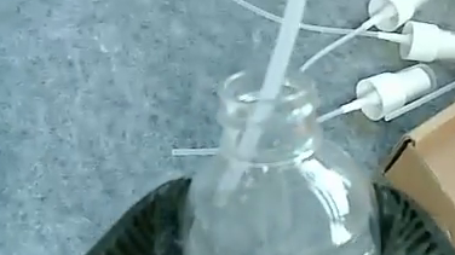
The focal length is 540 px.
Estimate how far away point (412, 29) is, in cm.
32.1
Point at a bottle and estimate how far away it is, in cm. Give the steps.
Location: (282, 250)
Endpoints: (185, 227), (378, 227)
Span in the image = 378 - 185 = 193 px
True span ≈ 4.1 cm
Distance = focal length · true span / span in the image = 540 · 4.1 / 193 = 11.5 cm
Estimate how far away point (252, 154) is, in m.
0.116
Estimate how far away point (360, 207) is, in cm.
11.8
